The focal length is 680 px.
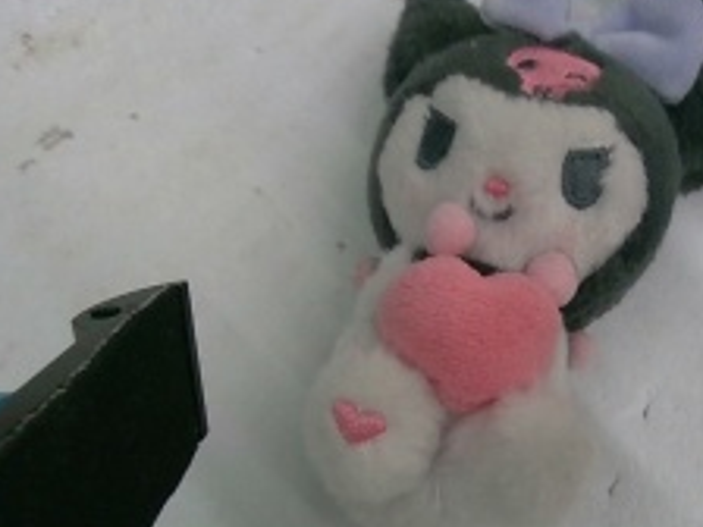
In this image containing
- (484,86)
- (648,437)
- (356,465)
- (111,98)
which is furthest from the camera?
(111,98)

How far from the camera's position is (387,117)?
0.14m

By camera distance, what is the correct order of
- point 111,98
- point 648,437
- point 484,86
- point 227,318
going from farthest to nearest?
point 111,98 > point 227,318 > point 648,437 > point 484,86

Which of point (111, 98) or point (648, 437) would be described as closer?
point (648, 437)

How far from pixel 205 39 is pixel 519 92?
4.33 inches

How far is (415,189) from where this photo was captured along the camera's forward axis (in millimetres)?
125

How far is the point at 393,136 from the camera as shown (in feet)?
0.43

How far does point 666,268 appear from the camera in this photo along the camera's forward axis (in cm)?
16.1

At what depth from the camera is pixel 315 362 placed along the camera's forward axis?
16.3cm

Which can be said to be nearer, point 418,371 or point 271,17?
point 418,371

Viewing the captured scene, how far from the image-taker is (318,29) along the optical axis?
0.20 m

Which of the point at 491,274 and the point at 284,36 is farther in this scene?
the point at 284,36

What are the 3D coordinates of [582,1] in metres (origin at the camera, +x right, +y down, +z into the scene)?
(0.067, -0.077, 0.193)

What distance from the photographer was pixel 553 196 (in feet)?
0.38

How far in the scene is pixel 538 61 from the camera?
12.9 cm

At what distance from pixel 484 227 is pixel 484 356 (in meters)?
0.03

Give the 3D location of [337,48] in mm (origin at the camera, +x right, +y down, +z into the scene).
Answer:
(-3, -60, 195)

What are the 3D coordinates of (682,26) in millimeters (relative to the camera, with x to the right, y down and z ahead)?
(68, -49, 132)

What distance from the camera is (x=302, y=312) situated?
0.17m

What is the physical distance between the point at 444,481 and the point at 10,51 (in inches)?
6.81

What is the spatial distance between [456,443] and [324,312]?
6.8 centimetres
